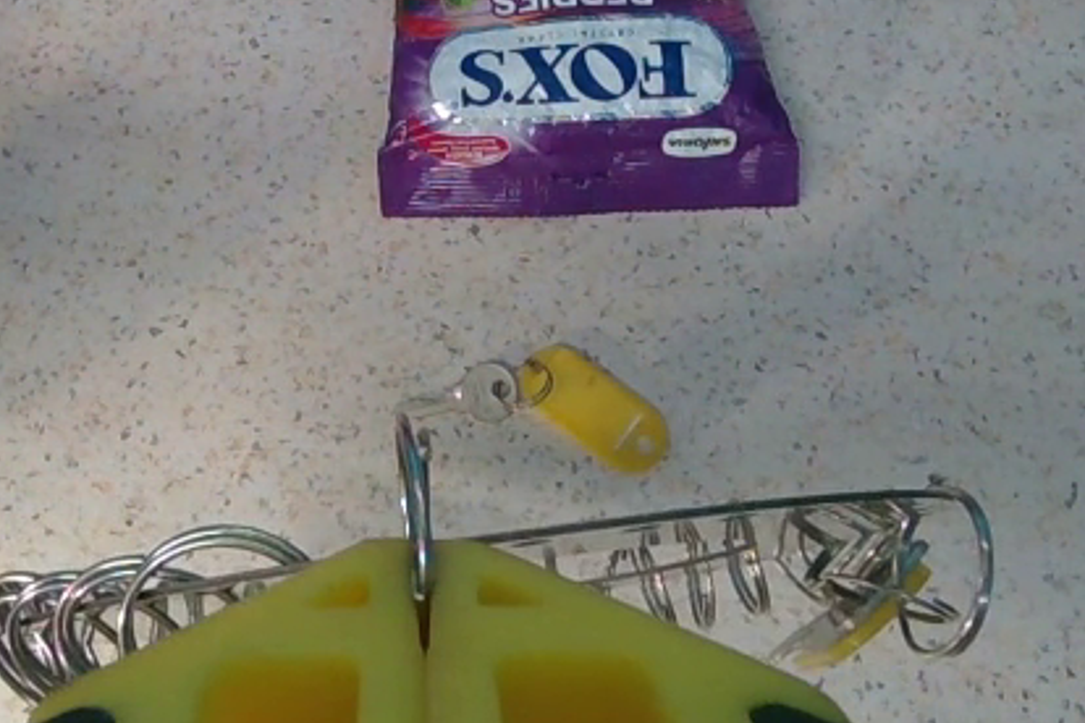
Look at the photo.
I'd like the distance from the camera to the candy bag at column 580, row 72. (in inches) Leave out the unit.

13.1

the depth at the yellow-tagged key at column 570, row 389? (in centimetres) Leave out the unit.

31.5

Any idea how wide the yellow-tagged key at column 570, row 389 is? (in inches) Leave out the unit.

0.9

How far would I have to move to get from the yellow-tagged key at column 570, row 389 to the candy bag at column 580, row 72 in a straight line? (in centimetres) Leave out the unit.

10.1

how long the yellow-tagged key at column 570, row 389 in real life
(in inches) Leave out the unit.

1.9

